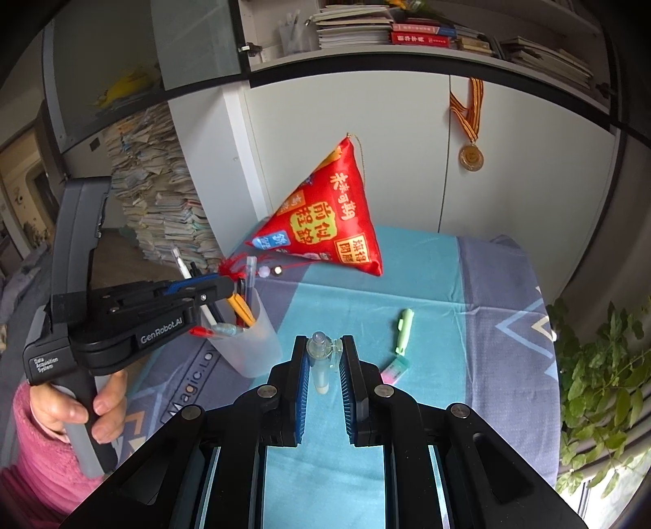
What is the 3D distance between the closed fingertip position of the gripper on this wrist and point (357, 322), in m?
0.208

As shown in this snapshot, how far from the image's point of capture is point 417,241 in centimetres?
43.7

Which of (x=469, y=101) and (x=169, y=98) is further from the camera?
(x=469, y=101)

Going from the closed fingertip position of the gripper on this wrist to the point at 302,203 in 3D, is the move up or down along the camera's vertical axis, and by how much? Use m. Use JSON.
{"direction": "up", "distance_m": 0.143}

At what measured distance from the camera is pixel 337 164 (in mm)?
331

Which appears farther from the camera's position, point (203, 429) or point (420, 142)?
point (420, 142)

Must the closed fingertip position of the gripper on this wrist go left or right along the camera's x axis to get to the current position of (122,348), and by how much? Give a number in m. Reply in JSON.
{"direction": "left", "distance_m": 0.103}

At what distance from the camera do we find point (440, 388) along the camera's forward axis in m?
0.247

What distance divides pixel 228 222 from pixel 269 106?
0.423 meters

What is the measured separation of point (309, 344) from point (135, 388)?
1.133 feet

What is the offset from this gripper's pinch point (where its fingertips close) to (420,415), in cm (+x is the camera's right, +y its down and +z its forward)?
(3.0, 0.7, -6.3)

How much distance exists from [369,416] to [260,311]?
187 millimetres

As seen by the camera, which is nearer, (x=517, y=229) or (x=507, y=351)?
(x=507, y=351)

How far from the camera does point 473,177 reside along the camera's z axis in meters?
0.510

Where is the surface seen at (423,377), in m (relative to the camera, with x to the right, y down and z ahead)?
(0.117, 0.116, 0.260)

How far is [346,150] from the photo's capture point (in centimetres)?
33.2

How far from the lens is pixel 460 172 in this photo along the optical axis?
1.694 ft

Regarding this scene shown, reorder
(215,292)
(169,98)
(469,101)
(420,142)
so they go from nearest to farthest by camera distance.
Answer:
(215,292)
(169,98)
(469,101)
(420,142)

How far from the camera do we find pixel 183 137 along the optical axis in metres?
0.609

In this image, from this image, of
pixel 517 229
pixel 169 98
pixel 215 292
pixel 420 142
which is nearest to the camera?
pixel 215 292

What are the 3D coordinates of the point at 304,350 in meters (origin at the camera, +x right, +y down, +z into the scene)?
(-0.008, 0.032, 0.107)

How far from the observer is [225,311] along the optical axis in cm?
27.1

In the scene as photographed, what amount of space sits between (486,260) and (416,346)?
0.227m

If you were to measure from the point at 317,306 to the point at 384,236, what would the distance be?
0.655 feet

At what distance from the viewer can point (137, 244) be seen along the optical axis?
1504 millimetres

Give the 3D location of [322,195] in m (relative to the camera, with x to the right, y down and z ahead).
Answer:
(0.000, -0.114, 0.335)

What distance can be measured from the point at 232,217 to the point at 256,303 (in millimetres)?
636
